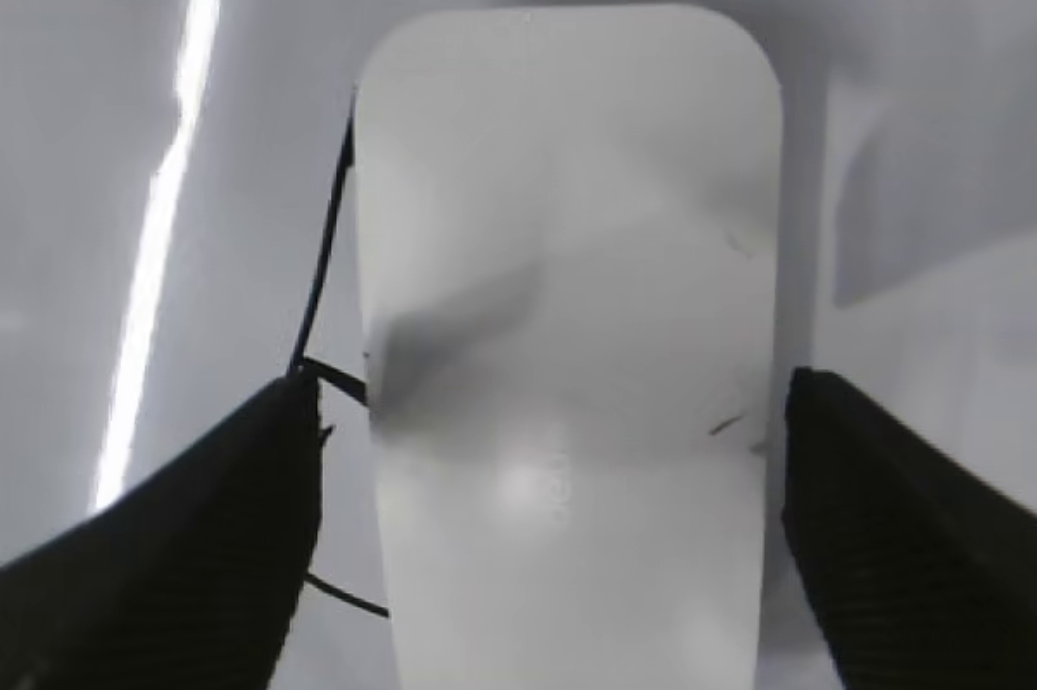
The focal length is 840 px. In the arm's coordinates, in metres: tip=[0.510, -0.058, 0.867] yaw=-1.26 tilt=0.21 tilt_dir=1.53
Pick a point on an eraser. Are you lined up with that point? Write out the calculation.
Eraser: at (561, 337)
Going straight down, the gripper lands at: (551, 419)
Offset right in the image ≈ 0.001 m
Offset up in the image ≈ 0.013 m
Image right, in the arm's axes = (cos(yaw), sin(yaw)) = (cos(-1.26), sin(-1.26)) = (0.306, -0.952)
Image up, in the arm's axes = (-sin(yaw), cos(yaw)) = (0.952, 0.306)
Move = offset right × image right + offset up × image up = 0.001 × (0.306, -0.952) + 0.013 × (0.952, 0.306) = (0.013, 0.003) m
Goal = tip + move = (0.510, -0.058) + (0.013, 0.003) = (0.523, -0.055) m
Distance to move = √(0.013² + 0.003²) = 0.013 m
Lined up (within 0.02 m)? 0.013 < 0.02, so yes
